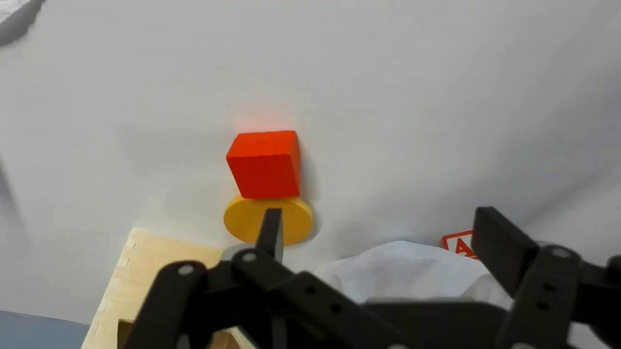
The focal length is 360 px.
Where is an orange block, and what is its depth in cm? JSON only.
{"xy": [264, 151], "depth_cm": 21.5}
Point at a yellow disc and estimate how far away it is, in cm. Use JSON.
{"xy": [244, 212], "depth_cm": 26.8}
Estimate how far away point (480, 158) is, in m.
0.248
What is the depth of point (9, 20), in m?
0.186
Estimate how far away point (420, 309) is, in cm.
9.3
